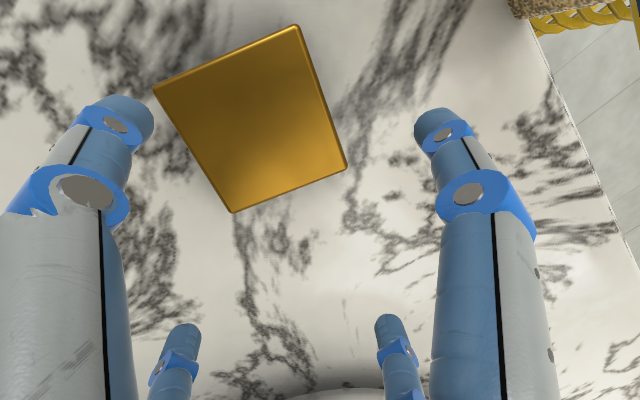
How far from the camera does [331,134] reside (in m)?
0.186

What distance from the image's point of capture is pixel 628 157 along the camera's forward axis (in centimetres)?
134.2

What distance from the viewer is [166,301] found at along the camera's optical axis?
0.288 metres

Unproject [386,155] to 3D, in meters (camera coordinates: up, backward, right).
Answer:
(0.040, -0.237, 0.059)

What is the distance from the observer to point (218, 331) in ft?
1.037

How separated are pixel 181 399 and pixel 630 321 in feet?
1.958

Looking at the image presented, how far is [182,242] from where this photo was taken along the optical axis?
25.6cm

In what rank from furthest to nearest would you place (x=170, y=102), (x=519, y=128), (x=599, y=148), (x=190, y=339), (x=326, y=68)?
(x=599, y=148)
(x=519, y=128)
(x=326, y=68)
(x=170, y=102)
(x=190, y=339)

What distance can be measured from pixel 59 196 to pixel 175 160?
0.186 metres

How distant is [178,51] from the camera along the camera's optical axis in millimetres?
187

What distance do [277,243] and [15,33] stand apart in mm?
238

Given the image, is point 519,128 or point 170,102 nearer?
point 170,102

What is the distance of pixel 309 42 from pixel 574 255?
382 mm

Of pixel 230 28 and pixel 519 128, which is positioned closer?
pixel 230 28

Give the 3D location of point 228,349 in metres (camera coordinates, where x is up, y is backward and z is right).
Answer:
(-0.187, -0.332, -0.114)

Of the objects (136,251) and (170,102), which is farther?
(136,251)

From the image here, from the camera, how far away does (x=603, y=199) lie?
11.26 inches

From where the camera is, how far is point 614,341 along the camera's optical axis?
16.28 inches

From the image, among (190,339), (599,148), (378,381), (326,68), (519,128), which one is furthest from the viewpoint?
(599,148)

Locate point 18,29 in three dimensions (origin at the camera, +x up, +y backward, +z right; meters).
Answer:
(0.111, -0.173, -0.196)

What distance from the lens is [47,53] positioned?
0.590 feet

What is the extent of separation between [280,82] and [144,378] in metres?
0.403

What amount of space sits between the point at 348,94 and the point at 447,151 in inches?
5.74
